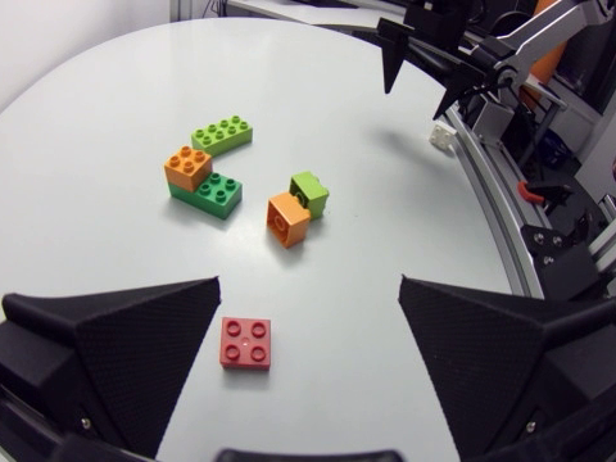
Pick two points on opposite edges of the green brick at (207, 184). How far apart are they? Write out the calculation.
True size ~ 3.3 cm
Opposite edges: (197, 206), (213, 172)
Size in pixels = sqrt((213 - 197)**2 + (206 - 172)**2) = 38 px
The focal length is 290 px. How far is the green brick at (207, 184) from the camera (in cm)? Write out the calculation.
Depth = focal length * true size / size in pixels = 290 * 3.3 / 38 = 25.2 cm
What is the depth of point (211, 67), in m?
0.460
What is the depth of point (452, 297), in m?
0.074
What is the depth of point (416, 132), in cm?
40.8
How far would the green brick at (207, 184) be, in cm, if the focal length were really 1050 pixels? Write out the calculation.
Depth = focal length * true size / size in pixels = 1050 * 3.3 / 38 = 91.2 cm
